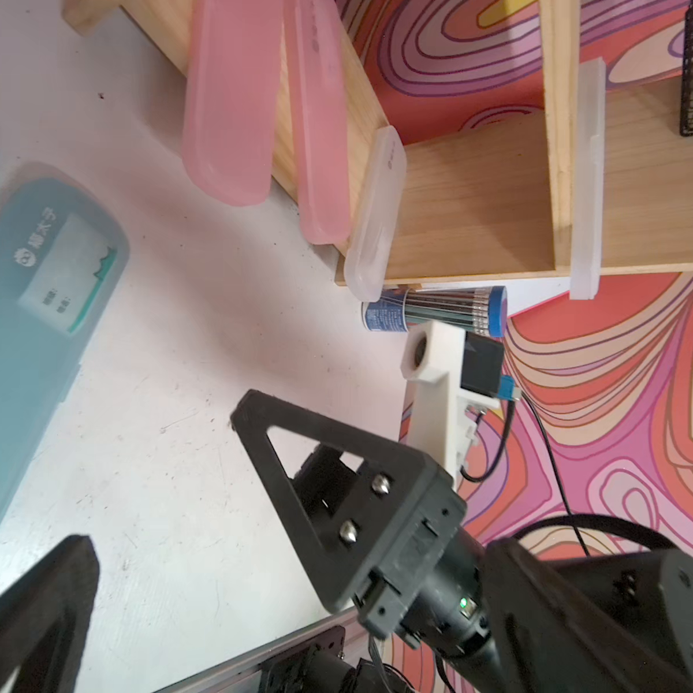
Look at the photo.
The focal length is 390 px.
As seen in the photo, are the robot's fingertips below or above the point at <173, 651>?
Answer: above
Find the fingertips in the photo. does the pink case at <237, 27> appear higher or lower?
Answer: higher
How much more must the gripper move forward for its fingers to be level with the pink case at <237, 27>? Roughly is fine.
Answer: 28 centimetres
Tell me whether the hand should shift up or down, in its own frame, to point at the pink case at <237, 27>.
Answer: up
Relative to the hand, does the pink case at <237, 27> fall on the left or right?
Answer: left
